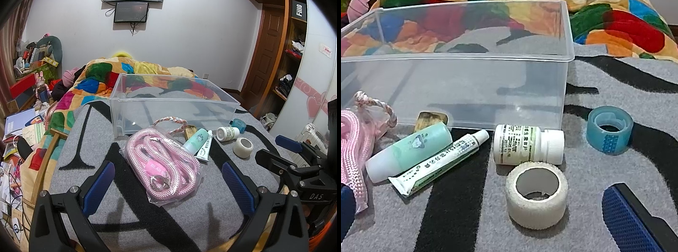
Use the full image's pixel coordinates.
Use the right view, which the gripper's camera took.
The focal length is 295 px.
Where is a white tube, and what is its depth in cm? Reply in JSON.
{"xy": [440, 162], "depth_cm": 21.1}
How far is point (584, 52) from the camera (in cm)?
38.3
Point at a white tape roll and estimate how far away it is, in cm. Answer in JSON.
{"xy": [536, 192], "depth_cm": 19.1}
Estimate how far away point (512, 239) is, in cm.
16.4
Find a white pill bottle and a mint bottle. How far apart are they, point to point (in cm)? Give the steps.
White pill bottle: at (529, 143), depth ≈ 19.9 cm
Mint bottle: at (410, 152), depth ≈ 21.5 cm
Offset in the image plane ≈ 8.6 cm
Depth offset = 21.5 - 19.9 = 1.6 cm
Distance = √(offset in the image plane² + depth offset²) = √(8.6² + 1.6²) = 8.7 cm
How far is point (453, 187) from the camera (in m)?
0.206
